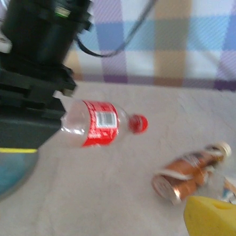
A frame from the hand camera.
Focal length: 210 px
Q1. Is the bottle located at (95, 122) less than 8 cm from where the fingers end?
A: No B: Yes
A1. A

